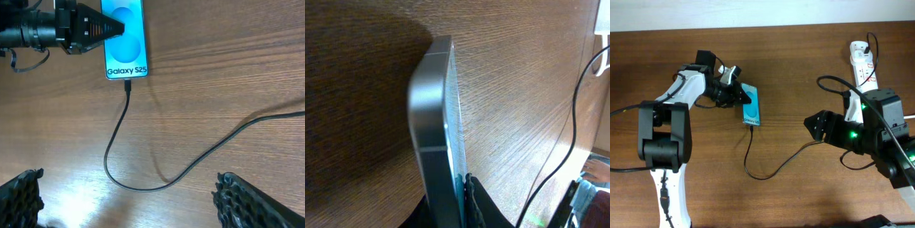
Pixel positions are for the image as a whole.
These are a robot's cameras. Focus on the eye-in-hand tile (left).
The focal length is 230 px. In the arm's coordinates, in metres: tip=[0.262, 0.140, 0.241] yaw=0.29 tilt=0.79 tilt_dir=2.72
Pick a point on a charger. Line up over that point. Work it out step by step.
Charger: at (127, 88)
Spot straight below the gripper: (245, 135)
Gap right in the picture ~ -0.184 m
Gap up in the picture ~ 0.069 m
Picture right, in the arm's axes = (cos(yaw), sin(yaw)) = (cos(0.29), sin(0.29)) = (0.958, 0.286)
Picture up, in the arm's axes = (-sin(yaw), cos(yaw)) = (-0.286, 0.958)
Move = gap right * picture right + gap up * picture up = -0.184 * (0.958, 0.286) + 0.069 * (-0.286, 0.958) = (-0.196, 0.013) m
Target = tip + move = (0.262, 0.140) + (-0.196, 0.013) = (0.066, 0.153) m
Length of the move = sqrt((-0.196)**2 + 0.013**2) = 0.196 m
Lined up before moving (within 0.02 m)? 0.196 >= 0.02, so no
